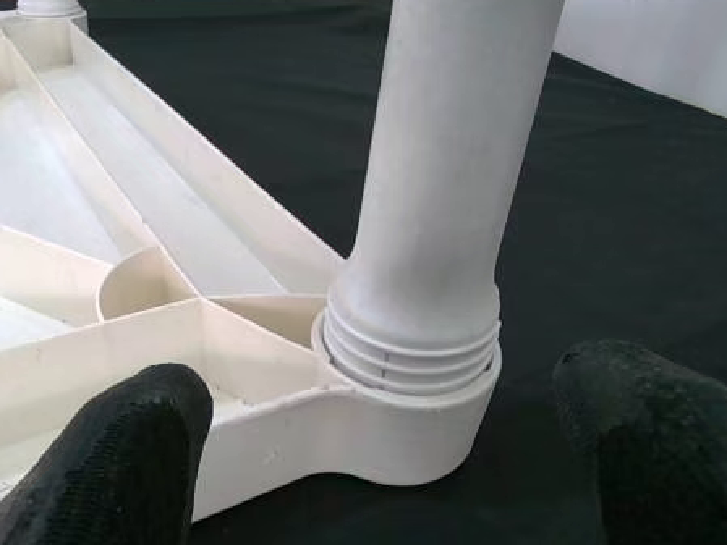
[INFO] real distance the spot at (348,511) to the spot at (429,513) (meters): 0.023
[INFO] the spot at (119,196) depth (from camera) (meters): 0.263
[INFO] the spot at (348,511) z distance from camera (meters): 0.180
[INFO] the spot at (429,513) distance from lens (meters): 0.184
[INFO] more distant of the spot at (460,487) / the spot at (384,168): spot at (460,487)
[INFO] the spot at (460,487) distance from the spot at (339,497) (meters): 0.037
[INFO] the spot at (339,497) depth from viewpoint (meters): 0.184
